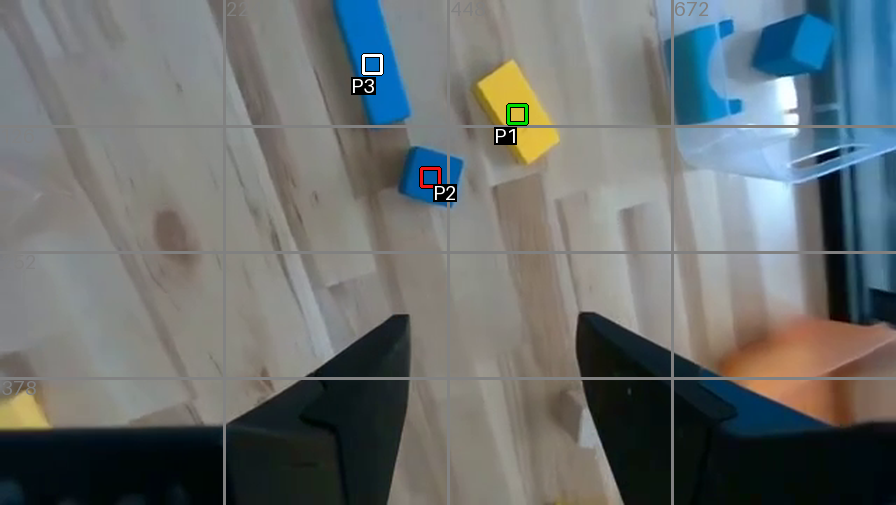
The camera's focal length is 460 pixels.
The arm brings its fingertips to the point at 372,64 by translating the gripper 6.0 centimetres left, 6.7 centimetres up and 19.1 centimetres forward.
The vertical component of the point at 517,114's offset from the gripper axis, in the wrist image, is 3.7 centimetres up.
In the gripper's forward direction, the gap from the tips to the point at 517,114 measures 20.8 centimetres.
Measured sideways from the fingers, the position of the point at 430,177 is 2.7 centimetres left.
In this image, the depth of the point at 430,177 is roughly 27.2 centimetres.
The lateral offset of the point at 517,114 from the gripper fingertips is 2.8 centimetres right.
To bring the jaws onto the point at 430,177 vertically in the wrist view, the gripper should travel 0.3 centimetres up.
